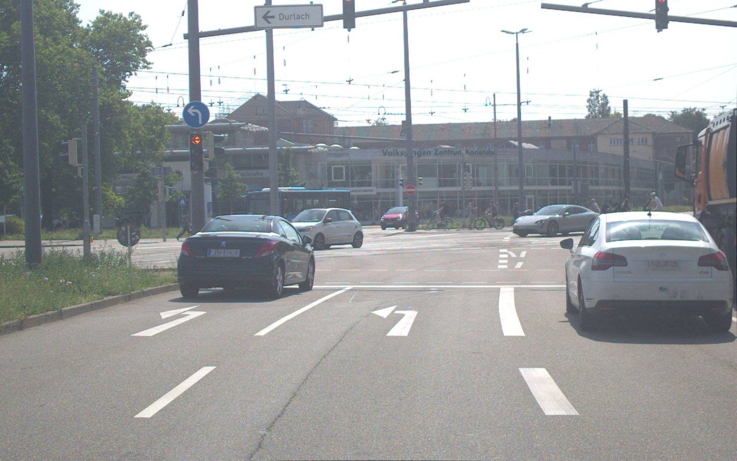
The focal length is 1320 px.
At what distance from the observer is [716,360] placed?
13134 millimetres

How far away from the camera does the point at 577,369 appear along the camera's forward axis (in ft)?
40.8

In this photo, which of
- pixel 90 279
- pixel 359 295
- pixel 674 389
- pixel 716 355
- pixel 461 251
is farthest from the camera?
pixel 461 251

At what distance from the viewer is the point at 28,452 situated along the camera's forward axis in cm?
815

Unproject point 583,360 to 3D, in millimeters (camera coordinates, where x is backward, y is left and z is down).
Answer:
(-13186, -2177, 1341)

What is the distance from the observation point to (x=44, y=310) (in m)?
16.5

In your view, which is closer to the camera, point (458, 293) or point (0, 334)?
point (0, 334)

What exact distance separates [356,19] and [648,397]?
19.1 metres

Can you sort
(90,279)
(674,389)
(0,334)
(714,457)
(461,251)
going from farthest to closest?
(461,251) > (90,279) > (0,334) > (674,389) > (714,457)

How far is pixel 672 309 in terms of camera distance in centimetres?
1518

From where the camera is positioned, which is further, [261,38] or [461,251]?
[461,251]

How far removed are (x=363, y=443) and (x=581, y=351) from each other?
5.90m

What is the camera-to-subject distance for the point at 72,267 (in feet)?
68.4

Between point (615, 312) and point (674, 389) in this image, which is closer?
point (674, 389)

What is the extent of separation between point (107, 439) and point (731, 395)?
17.0ft

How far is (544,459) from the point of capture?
805cm

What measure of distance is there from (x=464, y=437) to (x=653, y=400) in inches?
88.0

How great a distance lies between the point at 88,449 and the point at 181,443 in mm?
599

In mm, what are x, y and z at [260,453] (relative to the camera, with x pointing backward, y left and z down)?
(-8029, 647, 1380)

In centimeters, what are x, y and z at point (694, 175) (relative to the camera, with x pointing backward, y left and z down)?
(-2528, -632, -95)

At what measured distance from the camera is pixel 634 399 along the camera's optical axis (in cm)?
1054

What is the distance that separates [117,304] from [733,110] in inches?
382

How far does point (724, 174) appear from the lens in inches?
907
